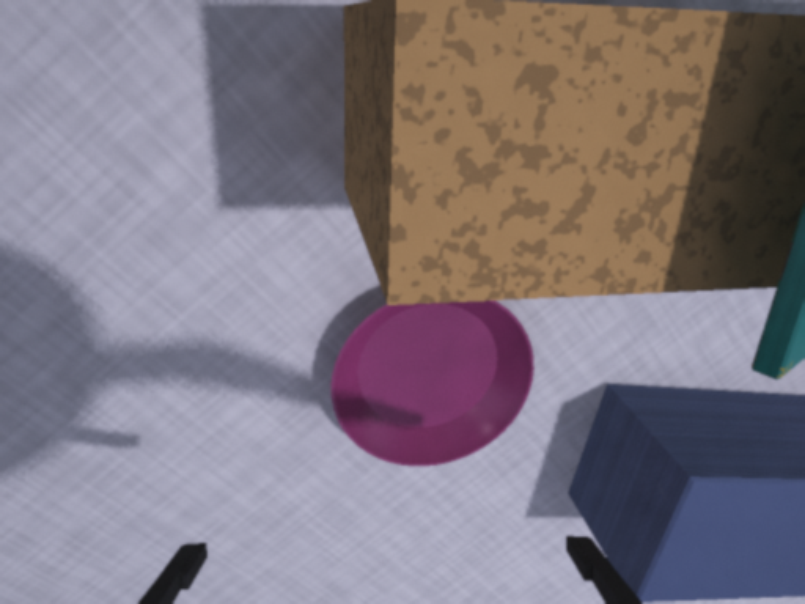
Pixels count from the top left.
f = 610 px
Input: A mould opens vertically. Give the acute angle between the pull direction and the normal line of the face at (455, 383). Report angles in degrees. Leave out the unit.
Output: 0
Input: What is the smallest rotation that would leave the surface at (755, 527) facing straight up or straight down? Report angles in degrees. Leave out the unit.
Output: 0
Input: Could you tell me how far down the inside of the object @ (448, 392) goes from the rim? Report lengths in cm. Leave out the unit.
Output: 1.0
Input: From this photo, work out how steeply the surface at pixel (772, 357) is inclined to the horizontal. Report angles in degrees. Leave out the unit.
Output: 60
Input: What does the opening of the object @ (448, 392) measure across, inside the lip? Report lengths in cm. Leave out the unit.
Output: 7.0
